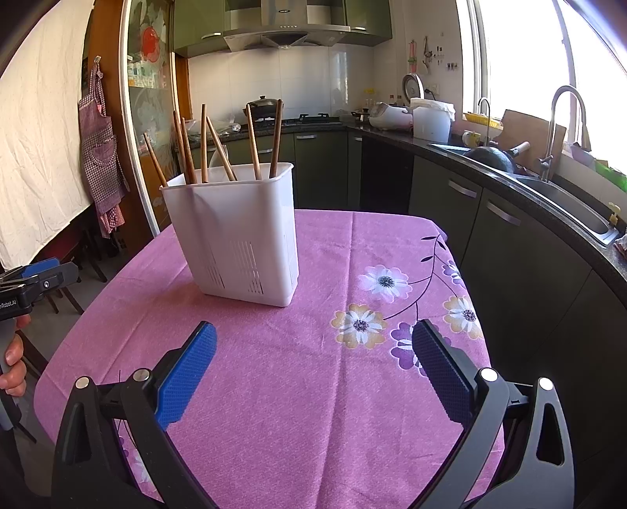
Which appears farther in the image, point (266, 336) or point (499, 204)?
point (499, 204)

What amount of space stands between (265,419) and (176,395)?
14.0 cm

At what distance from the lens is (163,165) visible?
1.295 metres

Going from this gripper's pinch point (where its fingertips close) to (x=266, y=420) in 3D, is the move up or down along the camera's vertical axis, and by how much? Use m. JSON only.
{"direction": "down", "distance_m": 0.106}

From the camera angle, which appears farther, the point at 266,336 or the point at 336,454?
the point at 266,336

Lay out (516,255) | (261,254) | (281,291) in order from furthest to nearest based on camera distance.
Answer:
(516,255), (281,291), (261,254)

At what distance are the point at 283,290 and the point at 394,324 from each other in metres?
0.133

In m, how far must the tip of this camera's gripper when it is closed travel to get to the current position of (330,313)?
0.151

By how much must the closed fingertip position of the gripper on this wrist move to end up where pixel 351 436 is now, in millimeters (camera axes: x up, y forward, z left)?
(-112, 30, -33)

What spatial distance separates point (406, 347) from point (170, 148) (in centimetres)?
183.0

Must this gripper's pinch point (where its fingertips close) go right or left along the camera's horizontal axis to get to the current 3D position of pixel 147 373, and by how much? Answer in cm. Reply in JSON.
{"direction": "left", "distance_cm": 6.1}

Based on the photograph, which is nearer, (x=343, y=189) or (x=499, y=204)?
(x=499, y=204)

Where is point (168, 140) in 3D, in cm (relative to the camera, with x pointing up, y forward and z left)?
(83.8, 135.2, 101.5)

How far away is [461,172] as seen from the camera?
62.2 centimetres

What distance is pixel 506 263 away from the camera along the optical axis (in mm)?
496

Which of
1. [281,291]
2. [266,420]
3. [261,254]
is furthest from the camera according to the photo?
[281,291]

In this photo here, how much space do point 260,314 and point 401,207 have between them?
3.286 feet

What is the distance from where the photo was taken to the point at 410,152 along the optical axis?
0.891 m

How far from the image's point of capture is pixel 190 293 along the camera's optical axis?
0.312 metres

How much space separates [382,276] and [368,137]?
1.224m

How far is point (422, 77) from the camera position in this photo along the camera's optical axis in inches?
49.59

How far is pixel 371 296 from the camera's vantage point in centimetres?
29.6

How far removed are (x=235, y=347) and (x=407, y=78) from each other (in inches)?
67.75

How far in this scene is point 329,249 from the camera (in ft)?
1.263

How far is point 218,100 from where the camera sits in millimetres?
1706

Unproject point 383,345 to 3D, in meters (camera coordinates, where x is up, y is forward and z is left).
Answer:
(-0.092, 0.235, -0.076)

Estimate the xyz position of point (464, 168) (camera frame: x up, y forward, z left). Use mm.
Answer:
(280, 603, -477)
